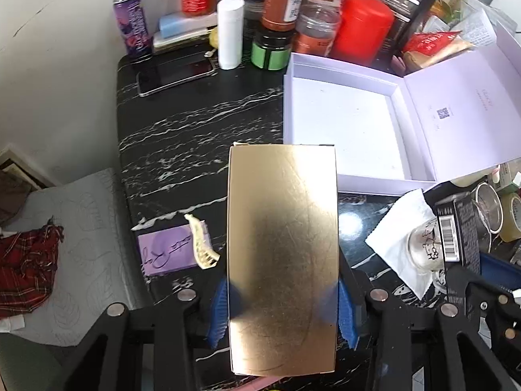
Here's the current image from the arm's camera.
<question>If you read the photo like a line of English text, does the red canister located at <365, 18> come after or before the middle?</question>
<answer>after</answer>
<question>Which side edge of the image is the red canister located at <365, 18> not close to, left or right?</question>
<answer>left</answer>
